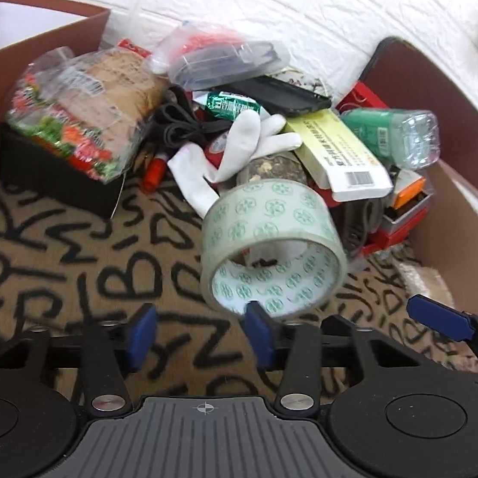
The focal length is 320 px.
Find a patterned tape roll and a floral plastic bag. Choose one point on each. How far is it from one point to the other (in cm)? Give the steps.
Patterned tape roll: at (262, 211), depth: about 16.9 cm
Floral plastic bag: at (86, 106), depth: about 20.2 cm
Gap in the image plane: about 13.7 cm
Depth gap = 20.2 - 16.9 = 3.3 cm
Straight-line distance = sqrt(gap in the image plane^2 + depth gap^2) = sqrt(13.7^2 + 3.3^2) = 14.1 cm
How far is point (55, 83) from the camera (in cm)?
18.9
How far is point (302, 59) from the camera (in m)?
0.378
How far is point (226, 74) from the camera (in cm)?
29.8
